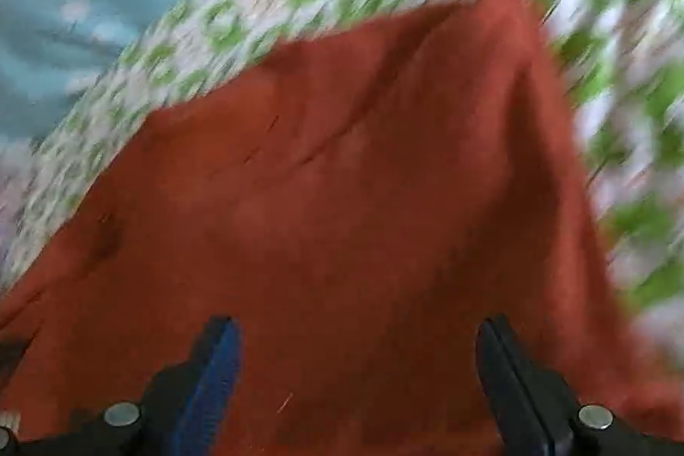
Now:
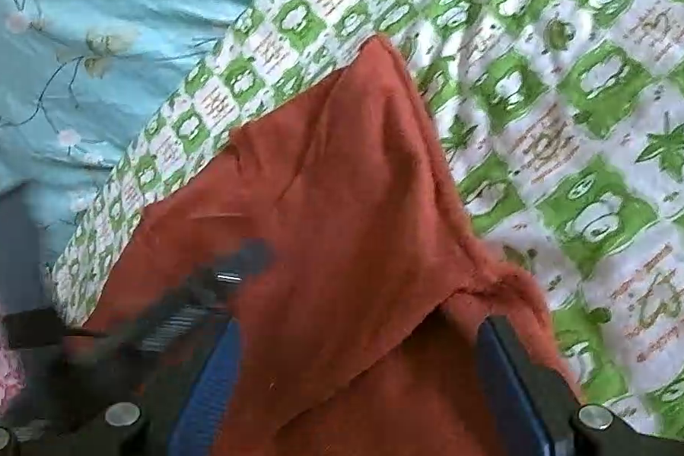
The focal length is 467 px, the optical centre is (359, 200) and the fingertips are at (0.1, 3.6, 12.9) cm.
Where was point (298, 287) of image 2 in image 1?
[341, 261]
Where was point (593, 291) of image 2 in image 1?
out of view
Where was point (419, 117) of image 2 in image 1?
[558, 105]
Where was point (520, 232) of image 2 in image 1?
[681, 331]
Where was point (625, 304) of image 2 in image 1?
out of view
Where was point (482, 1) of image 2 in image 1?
out of view
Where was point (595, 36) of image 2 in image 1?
out of view
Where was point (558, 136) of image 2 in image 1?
out of view
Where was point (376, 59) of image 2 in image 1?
[510, 8]
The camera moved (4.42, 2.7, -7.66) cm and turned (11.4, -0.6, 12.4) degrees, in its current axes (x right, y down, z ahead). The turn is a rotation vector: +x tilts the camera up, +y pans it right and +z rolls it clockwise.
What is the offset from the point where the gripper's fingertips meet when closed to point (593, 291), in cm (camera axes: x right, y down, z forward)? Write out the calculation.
Same point in image 1: out of view, so can't triangulate
Depth by eye ≈ 14.7 cm
Right of the camera ≈ 8.2 cm
Down from the camera ≈ 3.2 cm
Offset = (right, down, depth) - fingertips = (8.2, 3.2, 14.7) - (0.1, 3.6, 12.9) = (8.1, -0.4, 1.8) cm
Between the fingers? no
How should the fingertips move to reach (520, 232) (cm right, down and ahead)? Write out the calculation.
Same point in image 1: (681, 331)
Lens distortion: too large to triangulate
Depth by eye ≈ 18.4 cm
Right of the camera ≈ 6.6 cm
Down from the camera ≈ 1.3 cm
Offset = (right, down, depth) - fingertips = (6.6, 1.3, 18.4) - (0.1, 3.6, 12.9) = (6.5, -2.3, 5.5) cm
Between the fingers? no
